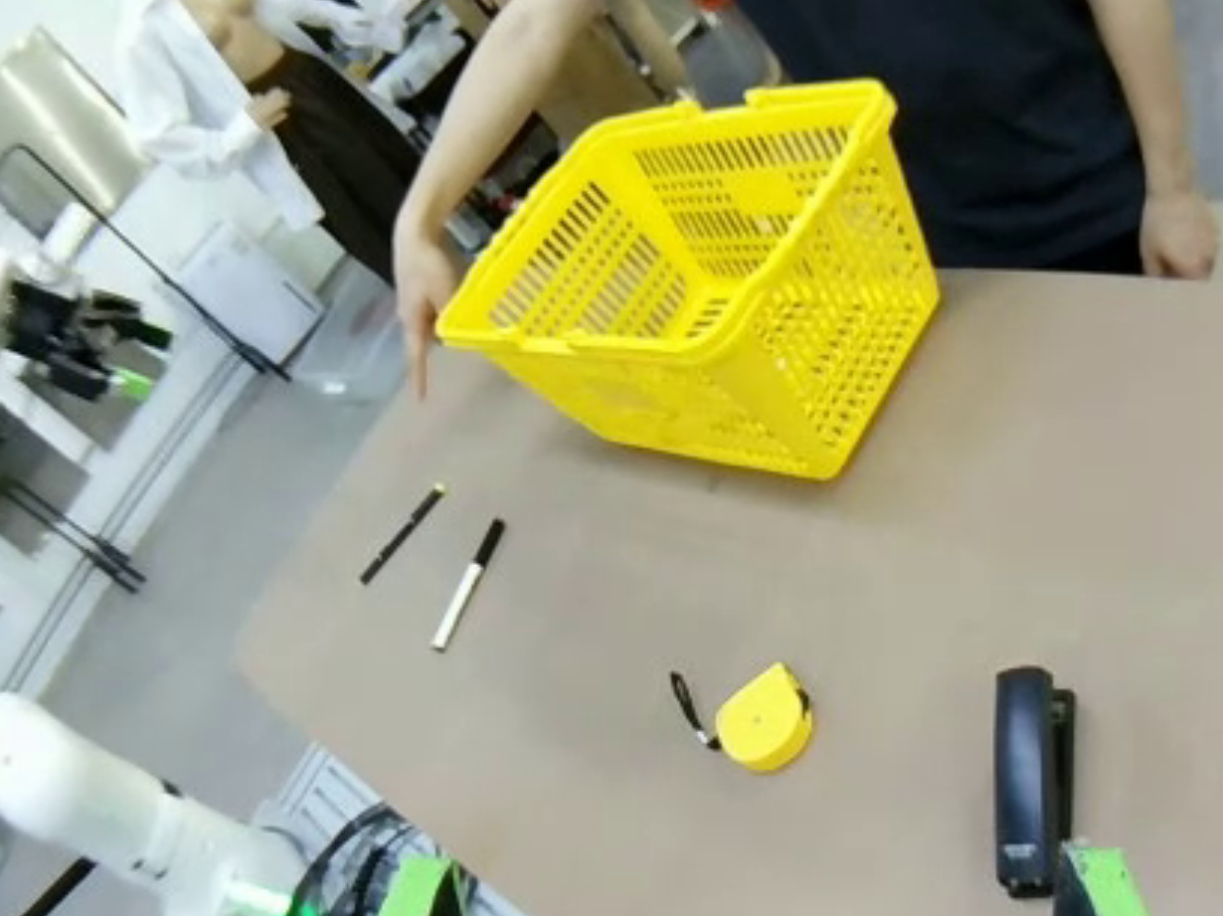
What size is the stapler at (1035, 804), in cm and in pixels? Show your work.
True span ~ 12.0 cm
Edge pixels: (1035, 666), (1035, 896)
Span in the image = 896 - 666 = 230 px
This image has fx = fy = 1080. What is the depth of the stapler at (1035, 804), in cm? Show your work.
Depth = focal length * true span / span in the image = 1080 * 12.0 / 230 = 56.3 cm
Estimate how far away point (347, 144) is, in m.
2.246
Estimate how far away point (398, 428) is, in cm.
123.1
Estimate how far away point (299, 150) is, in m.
2.204
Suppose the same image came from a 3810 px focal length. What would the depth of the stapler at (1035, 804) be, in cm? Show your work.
Depth = focal length * true span / span in the image = 3810 * 12.0 / 230 = 198.8 cm
